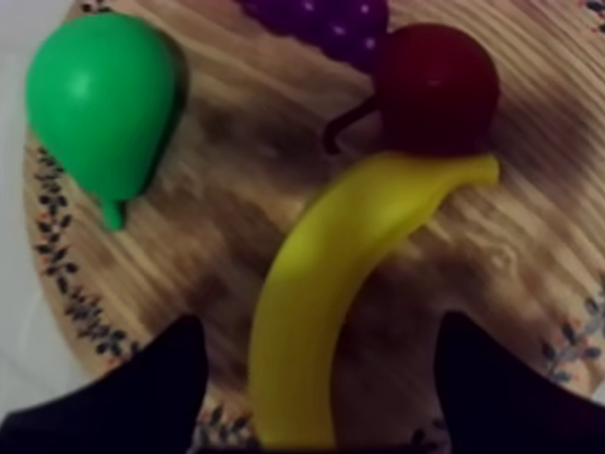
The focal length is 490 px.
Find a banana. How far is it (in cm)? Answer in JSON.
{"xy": [380, 200], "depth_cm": 16.6}
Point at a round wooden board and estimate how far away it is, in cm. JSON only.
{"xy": [539, 252], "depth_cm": 18.1}
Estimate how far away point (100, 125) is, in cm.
16.5
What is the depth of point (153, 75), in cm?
17.2
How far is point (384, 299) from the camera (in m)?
0.19
